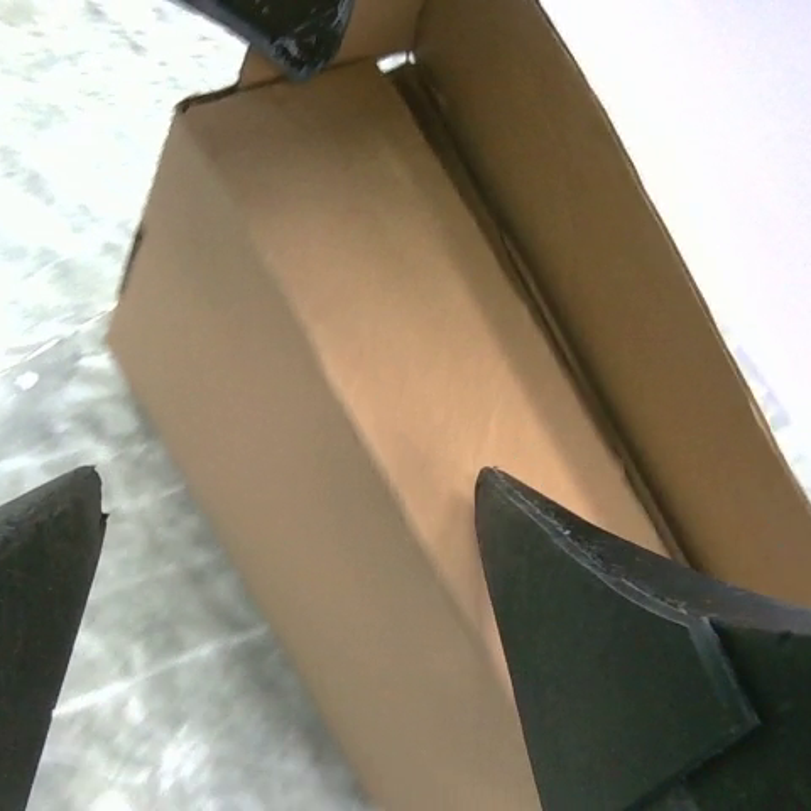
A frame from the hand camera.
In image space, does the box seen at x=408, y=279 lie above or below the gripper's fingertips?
above
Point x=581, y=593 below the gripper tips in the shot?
yes
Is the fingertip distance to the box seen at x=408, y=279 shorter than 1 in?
no
